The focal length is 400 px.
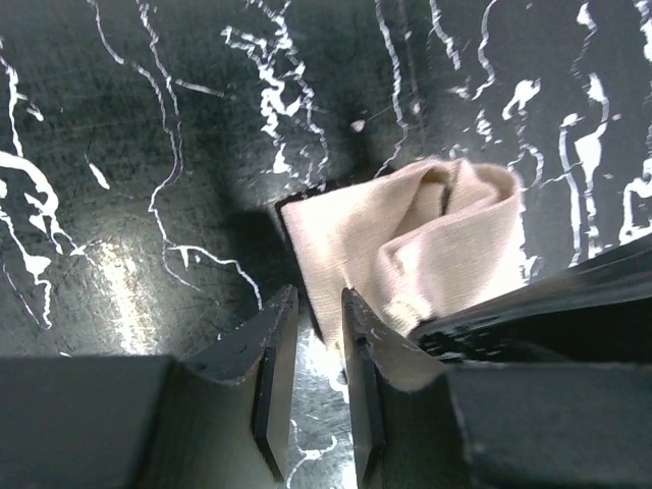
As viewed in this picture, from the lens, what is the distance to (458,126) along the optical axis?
17.8cm

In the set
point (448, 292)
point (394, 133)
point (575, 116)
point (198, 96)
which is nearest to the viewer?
point (448, 292)

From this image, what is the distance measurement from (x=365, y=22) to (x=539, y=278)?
147mm

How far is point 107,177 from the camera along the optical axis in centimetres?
14.6

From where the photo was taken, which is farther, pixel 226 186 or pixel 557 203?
pixel 557 203

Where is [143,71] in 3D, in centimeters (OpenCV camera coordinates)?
(-6.7, -6.4, 14.4)

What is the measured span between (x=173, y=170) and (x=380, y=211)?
8.1cm

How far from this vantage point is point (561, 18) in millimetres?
182

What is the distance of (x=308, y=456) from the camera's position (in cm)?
18.4

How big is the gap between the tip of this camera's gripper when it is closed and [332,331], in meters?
0.03

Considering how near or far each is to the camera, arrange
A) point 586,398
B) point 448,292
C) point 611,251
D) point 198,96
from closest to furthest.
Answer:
point 586,398
point 611,251
point 448,292
point 198,96

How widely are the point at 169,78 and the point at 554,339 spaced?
149 millimetres

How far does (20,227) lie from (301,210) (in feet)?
0.33

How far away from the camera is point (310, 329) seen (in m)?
0.17

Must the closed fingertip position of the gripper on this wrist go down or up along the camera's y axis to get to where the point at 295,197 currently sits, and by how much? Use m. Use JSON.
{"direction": "up", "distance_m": 0.040}

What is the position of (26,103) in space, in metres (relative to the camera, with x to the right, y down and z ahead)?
(-0.104, -0.050, 0.136)

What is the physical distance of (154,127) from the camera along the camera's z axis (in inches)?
5.80

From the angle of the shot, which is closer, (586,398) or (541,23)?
(586,398)

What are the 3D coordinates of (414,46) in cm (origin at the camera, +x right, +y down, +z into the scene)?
(3.7, -8.6, 16.7)

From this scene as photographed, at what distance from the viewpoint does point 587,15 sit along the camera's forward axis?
0.19m

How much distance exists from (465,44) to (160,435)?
0.621ft

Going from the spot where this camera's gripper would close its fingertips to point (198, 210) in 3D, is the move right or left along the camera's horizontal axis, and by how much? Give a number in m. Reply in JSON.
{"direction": "left", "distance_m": 0.049}

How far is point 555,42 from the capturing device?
0.18 meters

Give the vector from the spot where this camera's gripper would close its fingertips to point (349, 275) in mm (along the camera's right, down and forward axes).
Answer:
(11, -9, 7)

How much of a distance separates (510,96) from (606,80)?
0.06 meters

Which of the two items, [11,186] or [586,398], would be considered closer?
[586,398]

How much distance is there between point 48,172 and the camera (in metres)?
0.14
